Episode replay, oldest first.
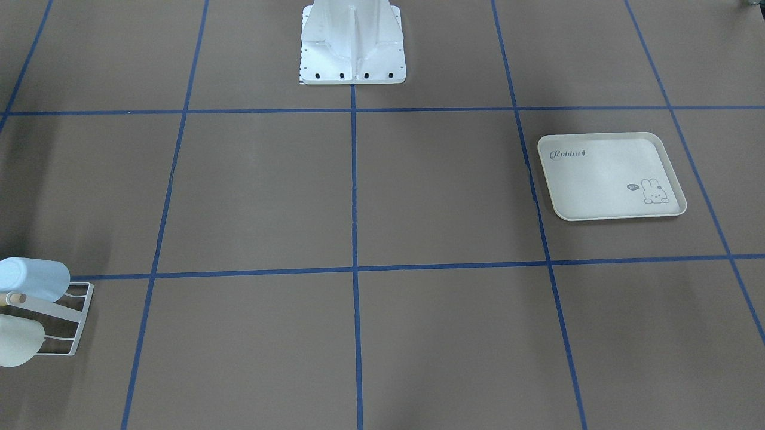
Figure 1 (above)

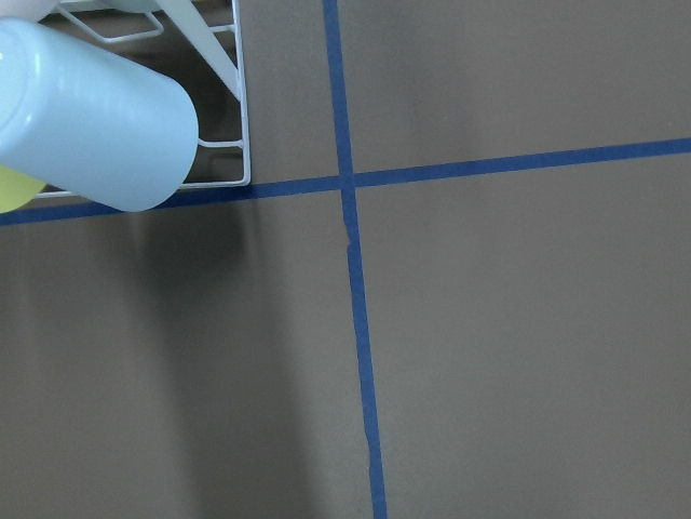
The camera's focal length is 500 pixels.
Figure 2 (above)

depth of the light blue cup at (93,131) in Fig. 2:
20.5 centimeters.
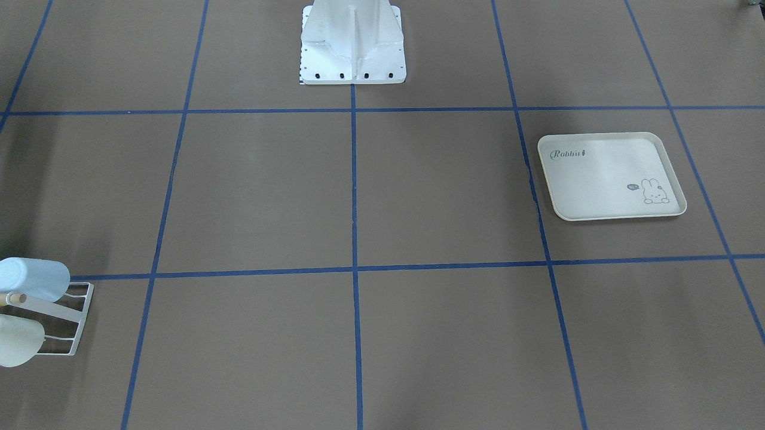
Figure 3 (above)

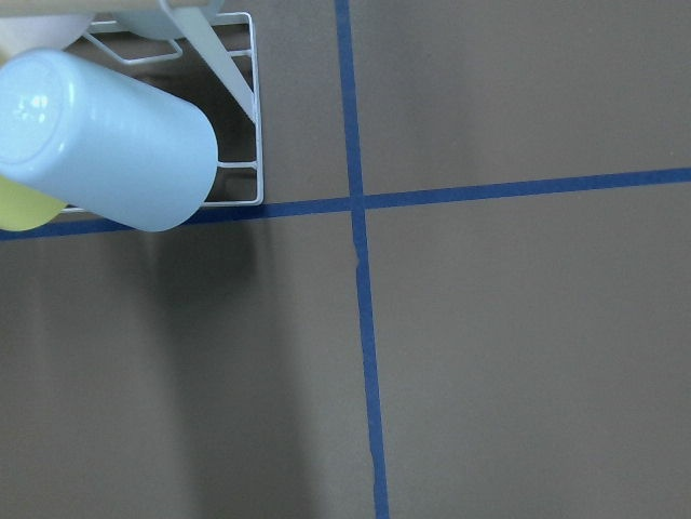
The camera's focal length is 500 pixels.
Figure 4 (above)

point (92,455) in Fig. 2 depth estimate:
35.5 centimeters.
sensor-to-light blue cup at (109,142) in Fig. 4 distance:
20.7 centimeters.
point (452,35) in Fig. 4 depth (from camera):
35.2 centimeters.
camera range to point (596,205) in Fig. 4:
35.3 centimeters.
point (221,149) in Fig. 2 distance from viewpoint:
34.4 centimeters.
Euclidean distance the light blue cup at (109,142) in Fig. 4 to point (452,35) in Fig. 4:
25.1 centimeters.
